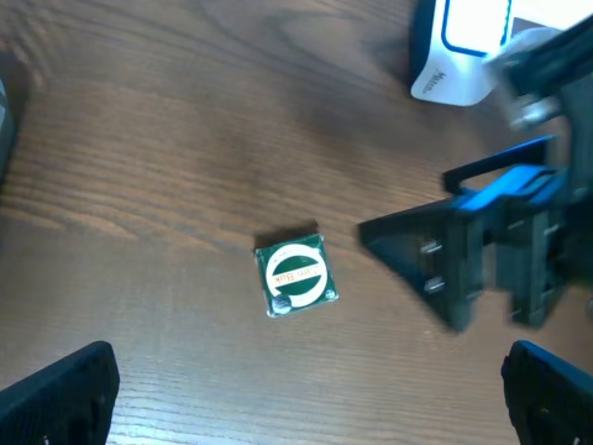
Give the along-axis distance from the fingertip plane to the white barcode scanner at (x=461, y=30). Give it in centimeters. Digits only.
37.4

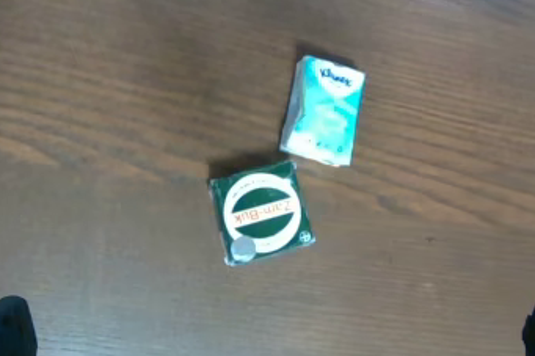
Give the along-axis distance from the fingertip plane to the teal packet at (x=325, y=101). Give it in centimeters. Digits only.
28.6

